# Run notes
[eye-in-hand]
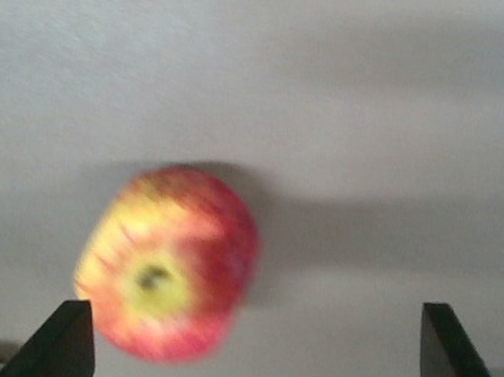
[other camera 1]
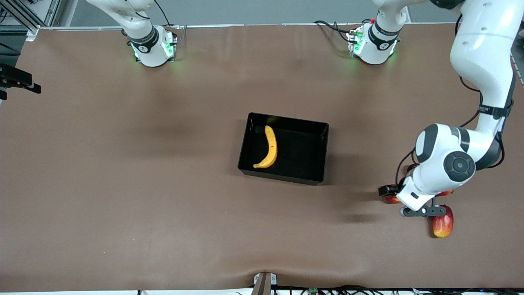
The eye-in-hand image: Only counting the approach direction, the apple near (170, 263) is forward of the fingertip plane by 4 cm.
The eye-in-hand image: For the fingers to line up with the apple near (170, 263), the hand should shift 3 cm to the left.
